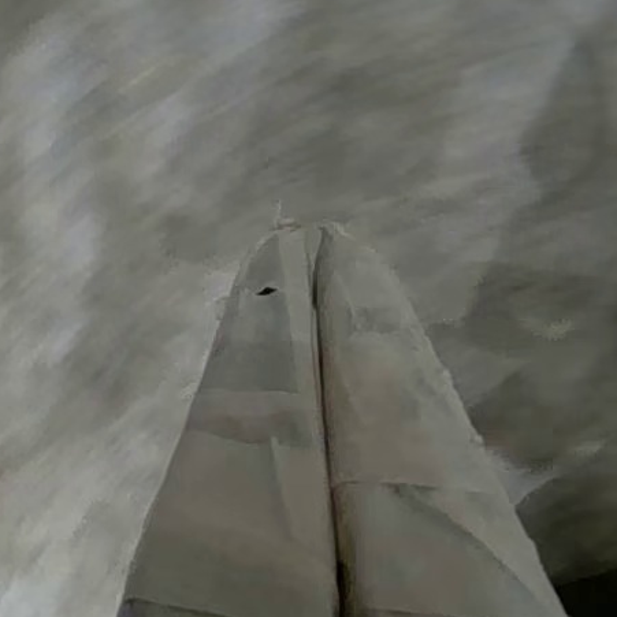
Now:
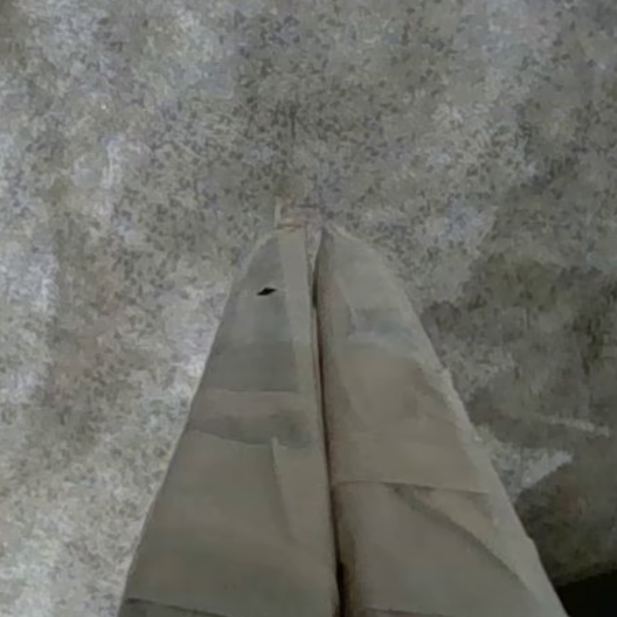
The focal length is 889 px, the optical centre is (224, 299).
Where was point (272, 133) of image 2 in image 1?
[327, 101]
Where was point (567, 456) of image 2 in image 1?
[597, 445]
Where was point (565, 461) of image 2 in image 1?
[595, 451]
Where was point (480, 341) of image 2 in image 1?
[522, 323]
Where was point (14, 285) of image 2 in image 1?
[54, 242]
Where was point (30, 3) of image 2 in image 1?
out of view
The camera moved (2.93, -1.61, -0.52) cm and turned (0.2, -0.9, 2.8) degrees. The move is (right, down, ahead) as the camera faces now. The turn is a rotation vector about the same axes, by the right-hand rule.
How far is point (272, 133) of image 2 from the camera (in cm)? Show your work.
In image 1: (327, 101)
Lens distortion: small
Without the rotation = (327, 101) rotated by (-0.2, 0.9, -2.8) degrees = (331, 99)
Parallax in x = 331 - 272 = 59 px
Pixels from centre = 331 - 224 = 107 px
Depth = (focal length * move right - pixels from centre * move ahead) / parallax = (889 * 2.93 - 107 * (-0.52)) / 59 = (2604.77 - (-55.64)) / 59 = 2660.41 / 59 = 45.1 cm
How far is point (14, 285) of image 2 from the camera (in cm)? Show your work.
In image 1: (54, 242)
Lens distortion: small
Without the rotation = (54, 242) rotated by (-0.2, 0.9, -2.8) degrees = (66, 253)
Parallax in x = 66 - 14 = 52 px
Pixels from centre = 66 - 224 = -158 px
Depth = (focal length * move right - pixels from centre * move ahead) / parallax = (889 * 2.93 - (-158) * (-0.52)) / 52 = (2604.77 - 82.16) / 52 = 2522.61 / 52 = 48.5 cm
